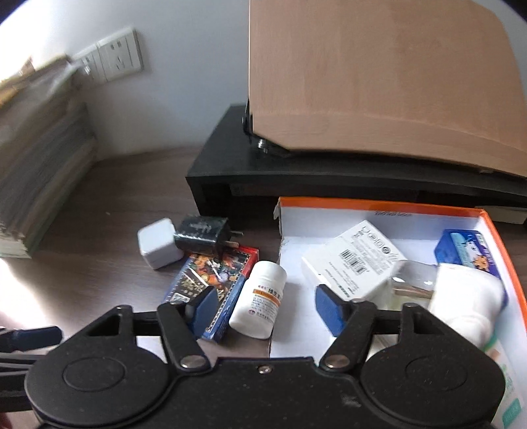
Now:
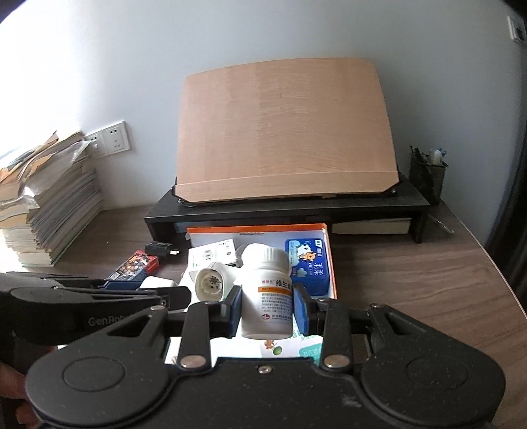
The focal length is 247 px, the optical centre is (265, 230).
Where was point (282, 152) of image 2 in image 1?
[431, 92]
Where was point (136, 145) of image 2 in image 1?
[152, 62]
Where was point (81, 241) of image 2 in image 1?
[67, 212]
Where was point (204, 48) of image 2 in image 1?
out of view
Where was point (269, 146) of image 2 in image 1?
[414, 77]
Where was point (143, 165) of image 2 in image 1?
[161, 91]
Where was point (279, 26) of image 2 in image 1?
out of view
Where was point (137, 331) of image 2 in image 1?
on the gripper
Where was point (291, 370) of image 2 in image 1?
on the gripper
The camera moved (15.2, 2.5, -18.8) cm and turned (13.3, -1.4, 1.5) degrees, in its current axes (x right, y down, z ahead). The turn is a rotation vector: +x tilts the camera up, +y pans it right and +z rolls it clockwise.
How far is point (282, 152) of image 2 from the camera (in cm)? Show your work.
Match in image 1: (431, 92)
Lens distortion: too large to triangulate
Depth ≈ 40.0 cm
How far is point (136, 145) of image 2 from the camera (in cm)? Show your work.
Match in image 1: (152, 62)
Lens distortion: too large to triangulate
Depth ≈ 56.2 cm
